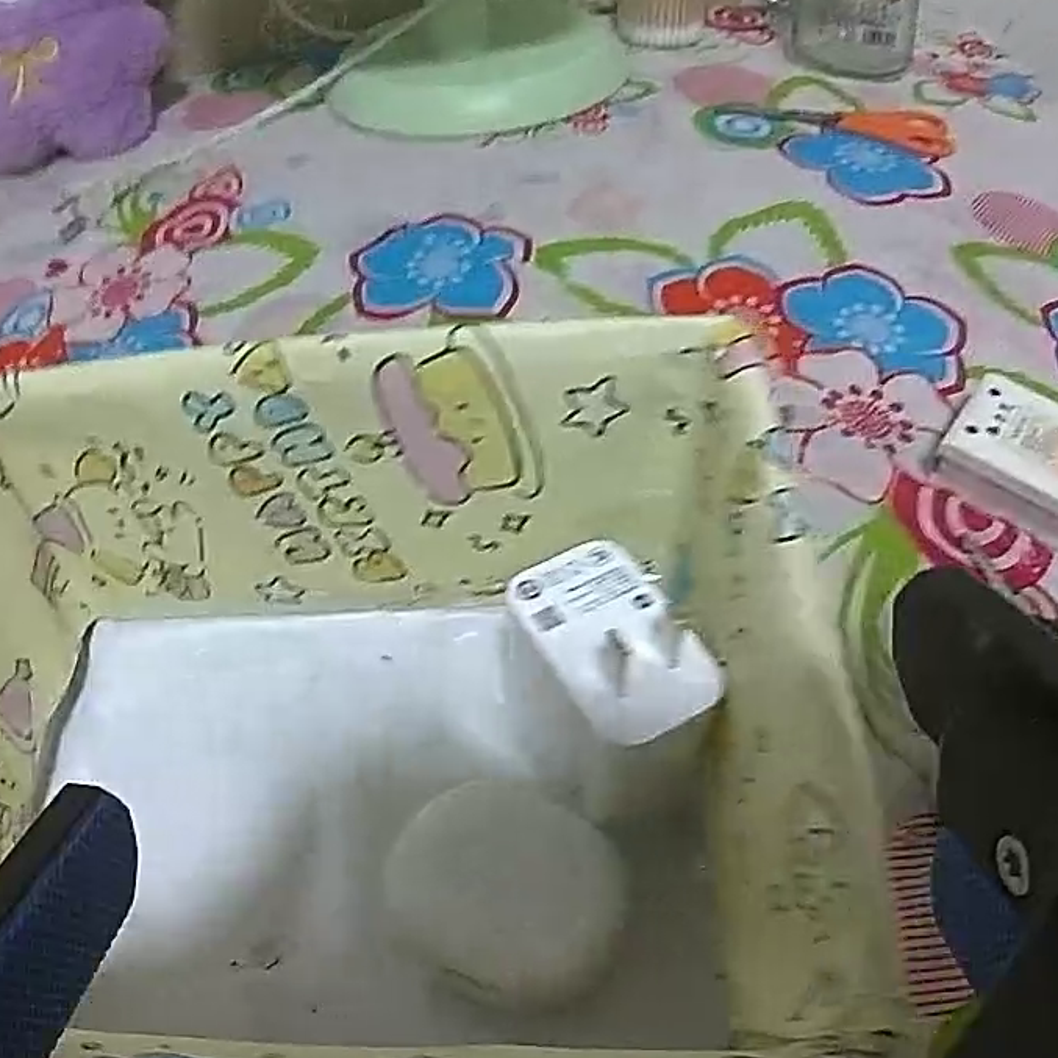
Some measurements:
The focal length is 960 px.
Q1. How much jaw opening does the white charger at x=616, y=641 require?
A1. Close to 2.9cm.

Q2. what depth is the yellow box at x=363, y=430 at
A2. The camera is 21.6cm from the yellow box at x=363, y=430.

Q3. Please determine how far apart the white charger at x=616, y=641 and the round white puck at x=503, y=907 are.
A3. Roughly 6.1cm in a straight line.

